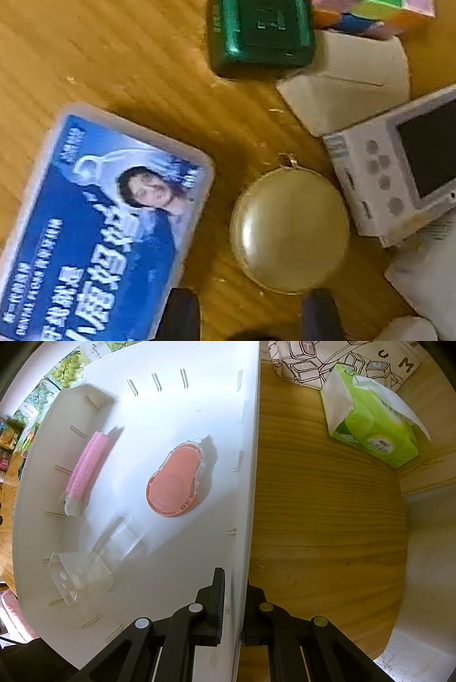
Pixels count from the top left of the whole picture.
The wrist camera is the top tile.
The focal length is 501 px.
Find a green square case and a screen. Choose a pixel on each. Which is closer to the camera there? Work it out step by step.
Green square case: pixel (263, 24), depth ≈ 17.7 cm
Screen: pixel (412, 163), depth ≈ 22.0 cm
Depths: 17.7 < 22.0
Answer: green square case
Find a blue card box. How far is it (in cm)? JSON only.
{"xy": [101, 244], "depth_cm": 15.7}
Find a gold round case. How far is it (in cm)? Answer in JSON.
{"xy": [290, 231], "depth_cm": 20.4}
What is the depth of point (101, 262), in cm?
15.6
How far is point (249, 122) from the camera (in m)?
0.217
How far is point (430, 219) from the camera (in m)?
0.222
